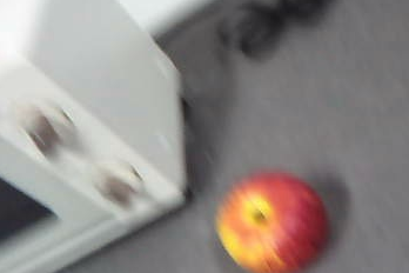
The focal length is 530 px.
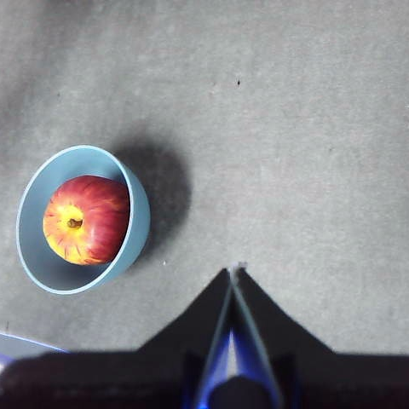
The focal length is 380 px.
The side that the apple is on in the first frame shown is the right.
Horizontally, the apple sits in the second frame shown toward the left.
